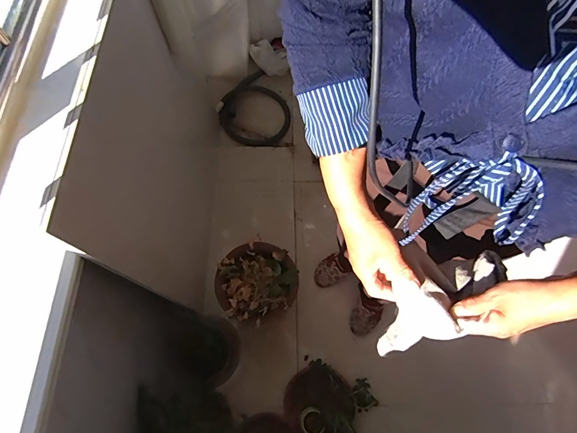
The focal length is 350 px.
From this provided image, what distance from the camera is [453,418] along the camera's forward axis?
110.2 cm

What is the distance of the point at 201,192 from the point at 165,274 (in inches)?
13.52

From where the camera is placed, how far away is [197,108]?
136.7 cm

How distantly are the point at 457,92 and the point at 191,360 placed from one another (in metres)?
1.05

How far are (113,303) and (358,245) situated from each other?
0.85m

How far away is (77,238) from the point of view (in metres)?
1.10

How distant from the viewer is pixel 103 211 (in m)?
1.14

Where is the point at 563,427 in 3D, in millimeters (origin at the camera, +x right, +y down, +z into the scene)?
(861, 660, 1106)

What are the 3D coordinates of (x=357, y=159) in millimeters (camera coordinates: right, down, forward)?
(77, -64, 392)

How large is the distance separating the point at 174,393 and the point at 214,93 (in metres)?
1.10

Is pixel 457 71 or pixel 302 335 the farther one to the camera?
pixel 302 335

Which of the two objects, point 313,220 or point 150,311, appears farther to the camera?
point 313,220

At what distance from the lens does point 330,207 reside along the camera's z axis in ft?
4.30

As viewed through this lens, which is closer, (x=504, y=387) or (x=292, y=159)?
(x=504, y=387)

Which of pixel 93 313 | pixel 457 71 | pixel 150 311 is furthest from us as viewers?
pixel 150 311

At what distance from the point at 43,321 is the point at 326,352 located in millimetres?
798

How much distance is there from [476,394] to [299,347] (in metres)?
0.58

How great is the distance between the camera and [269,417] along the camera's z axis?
1.00 meters

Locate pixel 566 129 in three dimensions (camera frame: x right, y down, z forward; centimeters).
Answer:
(16.6, -5.2, 21.1)

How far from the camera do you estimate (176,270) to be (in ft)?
4.22

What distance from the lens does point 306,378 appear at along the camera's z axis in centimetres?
106.8

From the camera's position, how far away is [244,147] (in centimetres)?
143.3

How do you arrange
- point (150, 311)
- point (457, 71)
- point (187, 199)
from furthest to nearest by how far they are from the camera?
point (187, 199) > point (150, 311) > point (457, 71)
